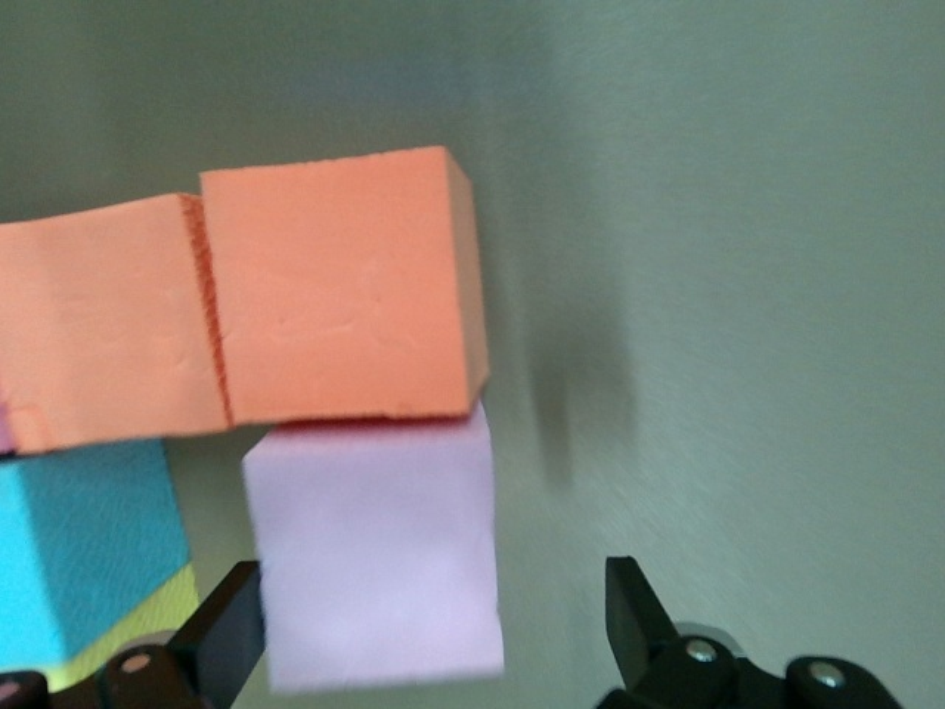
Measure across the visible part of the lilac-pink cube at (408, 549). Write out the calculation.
Physical size ~ 5.7 cm
Endpoints: (261, 567), (493, 539)
Size in the image = sqrt((493 - 261)**2 + (567 - 539)**2) = 234 px
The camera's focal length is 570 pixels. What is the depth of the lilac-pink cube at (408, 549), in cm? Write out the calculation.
Depth = focal length * physical size / size in the image = 570 * 5.7 / 234 = 13.9 cm
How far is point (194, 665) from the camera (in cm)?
11.0
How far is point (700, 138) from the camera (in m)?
0.173
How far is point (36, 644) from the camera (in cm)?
15.5
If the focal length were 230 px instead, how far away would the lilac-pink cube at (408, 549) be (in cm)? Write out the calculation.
Depth = focal length * physical size / size in the image = 230 * 5.7 / 234 = 5.6 cm
